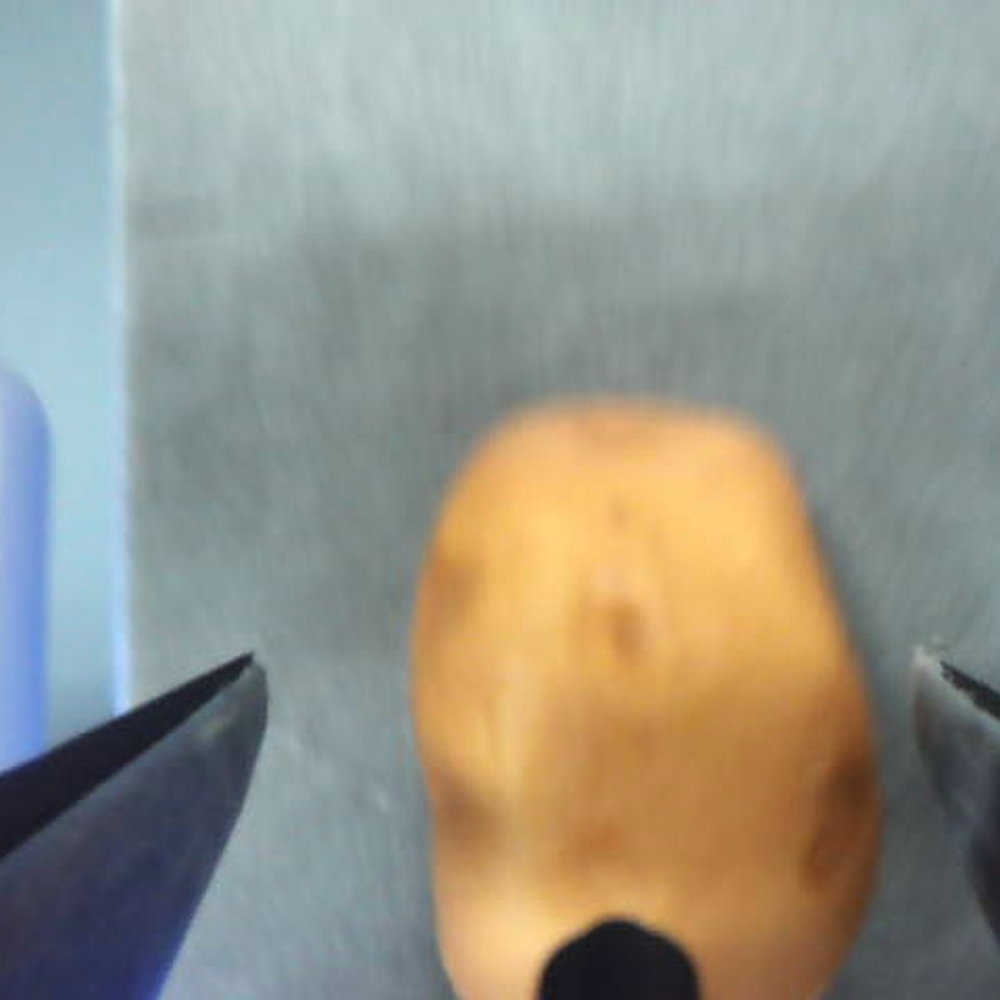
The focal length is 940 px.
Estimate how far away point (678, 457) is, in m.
0.13
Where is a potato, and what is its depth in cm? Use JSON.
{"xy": [642, 688], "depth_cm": 10.9}
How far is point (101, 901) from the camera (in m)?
0.09
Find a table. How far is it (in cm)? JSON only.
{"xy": [548, 209], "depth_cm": 19.1}
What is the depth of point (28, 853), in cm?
8.0
